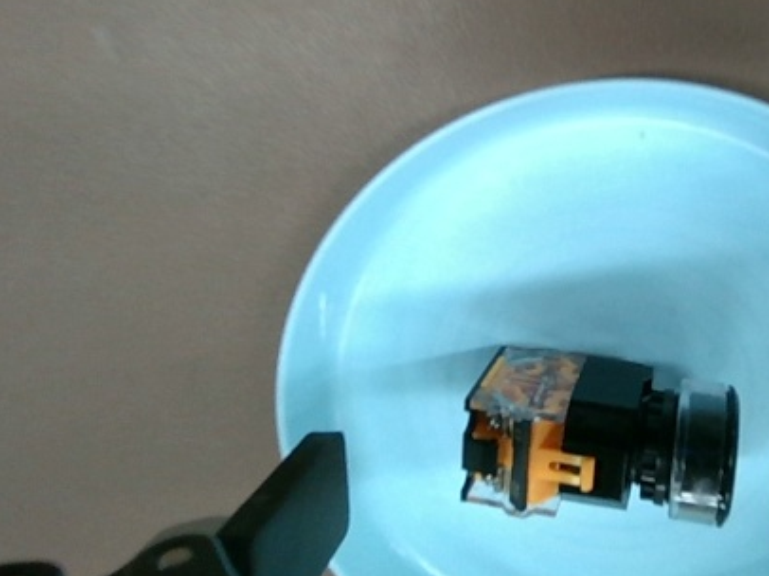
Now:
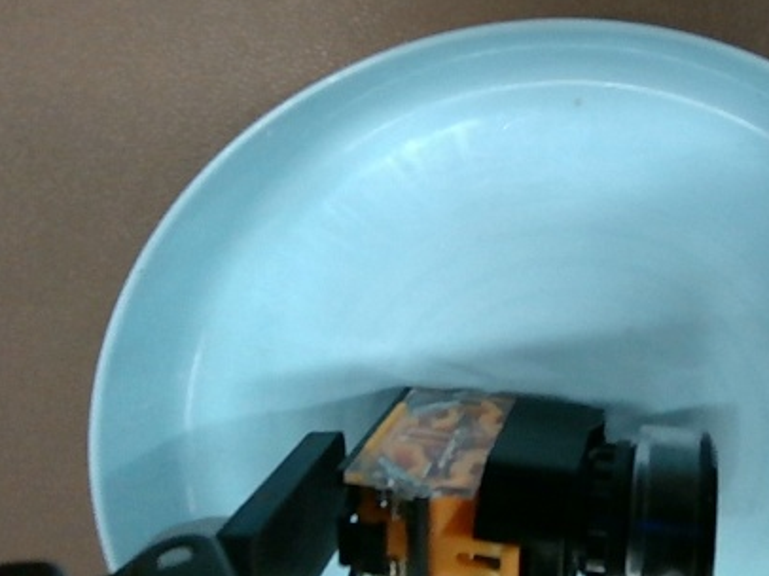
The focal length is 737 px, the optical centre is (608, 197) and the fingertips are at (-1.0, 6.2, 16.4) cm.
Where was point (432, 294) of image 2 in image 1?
[525, 275]
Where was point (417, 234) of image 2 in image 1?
[515, 229]
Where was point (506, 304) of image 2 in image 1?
[580, 283]
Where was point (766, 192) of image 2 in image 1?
out of view
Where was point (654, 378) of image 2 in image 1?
[691, 343]
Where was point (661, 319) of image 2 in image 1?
[698, 299]
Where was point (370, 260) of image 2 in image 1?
[479, 248]
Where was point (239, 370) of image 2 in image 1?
[378, 329]
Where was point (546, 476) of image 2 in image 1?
[614, 411]
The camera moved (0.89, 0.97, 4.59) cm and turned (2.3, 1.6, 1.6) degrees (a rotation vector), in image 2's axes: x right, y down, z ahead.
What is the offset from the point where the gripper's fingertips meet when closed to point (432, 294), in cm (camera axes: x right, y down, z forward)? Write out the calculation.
In image 1: (525, 275)
Lens distortion: small
Corrected for the turn = (525, 275) rotated by (-2.3, -1.6, -1.6) degrees = (506, 308)
Parallax in x = 506 - 432 = 74 px
Pixels from centre = 506 - 608 = -102 px
Depth = (focal length * move right - pixels from centre * move ahead) / parallax = (737 * 0.89 - (-102) * 4.59) / 74 = (655.93 - (-468.18)) / 74 = 1124.11 / 74 = 15.2 cm
Right of the camera = (x - centre x) * depth / focal length = (432 - 608) * 15.2 / 737 = -3.6 cm
Down from the camera = (y - centre y) * depth / focal length = (294 - 197) * 15.2 / 737 = 2.0 cm
Offset = (right, down, depth) - fingertips = (-3.6, 2.0, 15.2) - (-1.0, 6.2, 16.4) = (-2.6, -4.2, -1.2) cm
Would the fingertips close on that exact spot? no
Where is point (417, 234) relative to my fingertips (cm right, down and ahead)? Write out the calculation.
In image 1: (515, 229)
Lens distortion: small
Corrected for the turn = (515, 229) rotated by (-2.3, -1.6, -1.6) degrees = (495, 262)
Parallax in x = 495 - 417 = 78 px
Pixels from centre = 495 - 608 = -113 px
Depth = (focal length * move right - pixels from centre * move ahead) / parallax = (737 * 0.89 - (-113) * 4.59) / 78 = (655.93 - (-518.67)) / 78 = 1174.6 / 78 = 15.1 cm
Right of the camera = (x - centre x) * depth / focal length = (417 - 608) * 15.1 / 737 = -3.9 cm
Down from the camera = (y - centre y) * depth / focal length = (234 - 197) * 15.1 / 737 = 0.8 cm
Offset = (right, down, depth) - fingertips = (-3.9, 0.8, 15.1) - (-1.0, 6.2, 16.4) = (-2.9, -5.4, -1.3) cm
Would the fingertips close on that exact spot? no
